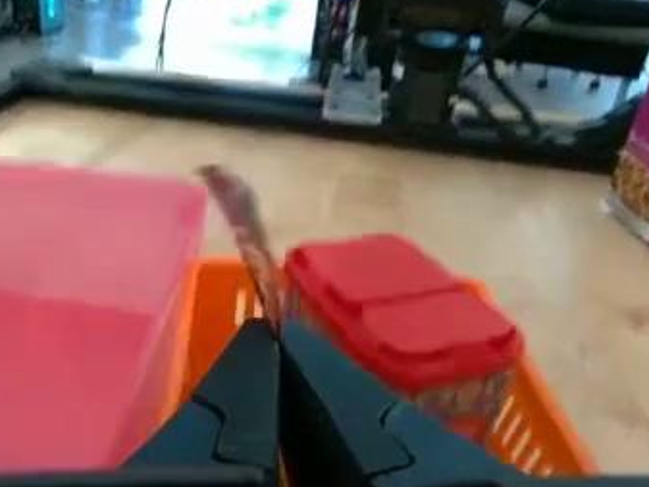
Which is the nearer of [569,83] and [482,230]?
[482,230]

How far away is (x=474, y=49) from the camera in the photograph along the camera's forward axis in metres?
0.528

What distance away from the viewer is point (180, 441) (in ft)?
0.207

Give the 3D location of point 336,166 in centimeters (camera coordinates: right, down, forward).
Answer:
(0.7, -5.9, 48.7)

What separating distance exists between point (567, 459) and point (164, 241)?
0.614 feet

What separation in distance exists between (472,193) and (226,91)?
0.255 m

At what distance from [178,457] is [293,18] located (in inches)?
197.10

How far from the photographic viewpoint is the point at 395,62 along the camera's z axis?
1.788 feet

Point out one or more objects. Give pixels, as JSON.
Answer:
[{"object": "thin packet", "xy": [245, 226]}]

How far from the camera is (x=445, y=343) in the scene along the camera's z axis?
6.43 inches

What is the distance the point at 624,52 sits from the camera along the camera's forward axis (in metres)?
0.827

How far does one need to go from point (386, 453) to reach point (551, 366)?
260mm

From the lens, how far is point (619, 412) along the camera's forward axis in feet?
0.930

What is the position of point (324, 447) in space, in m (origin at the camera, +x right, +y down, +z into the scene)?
(0.000, 0.024, 0.076)

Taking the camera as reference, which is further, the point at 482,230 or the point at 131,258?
the point at 482,230

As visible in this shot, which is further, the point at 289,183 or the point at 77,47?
the point at 77,47

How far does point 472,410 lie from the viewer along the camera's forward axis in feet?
0.561

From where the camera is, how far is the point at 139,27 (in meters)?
4.449
